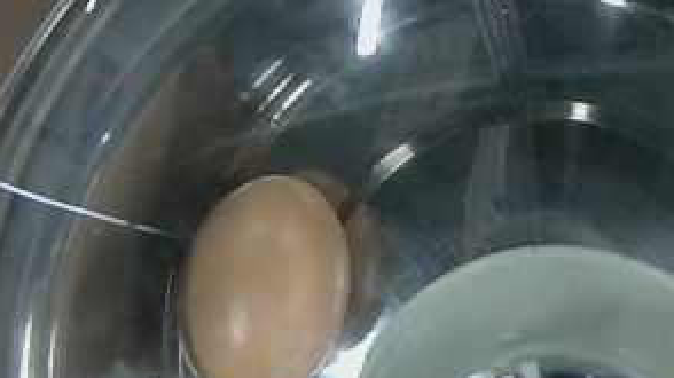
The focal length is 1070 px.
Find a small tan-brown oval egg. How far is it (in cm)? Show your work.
Position in the image: (264, 298)
Opposite edges: (183, 281), (345, 301)
Span in pixels = sqrt((345 - 183)^2 + (301 - 281)^2) = 163 px
Real span ≈ 4.0 cm
Depth = focal length * real span / span in pixels = 1070 * 4.0 / 163 = 26.3 cm
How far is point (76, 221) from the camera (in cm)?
21.8
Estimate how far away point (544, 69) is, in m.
0.27
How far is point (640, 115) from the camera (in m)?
0.28
